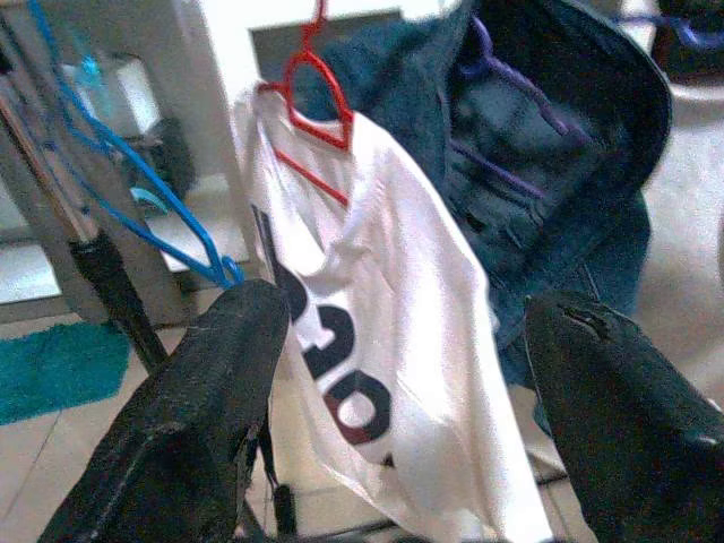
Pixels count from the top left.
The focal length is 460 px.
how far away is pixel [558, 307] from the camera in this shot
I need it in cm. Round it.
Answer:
~9 cm.
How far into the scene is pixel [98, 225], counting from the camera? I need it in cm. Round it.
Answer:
~36 cm.
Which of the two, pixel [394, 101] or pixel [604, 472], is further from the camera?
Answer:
Pixel [394, 101].
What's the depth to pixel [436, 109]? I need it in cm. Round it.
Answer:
~32 cm.
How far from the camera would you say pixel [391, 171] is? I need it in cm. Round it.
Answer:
~29 cm.
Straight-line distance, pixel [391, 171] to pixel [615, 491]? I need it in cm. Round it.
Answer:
~24 cm.
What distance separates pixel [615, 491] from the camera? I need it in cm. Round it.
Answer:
~7 cm.
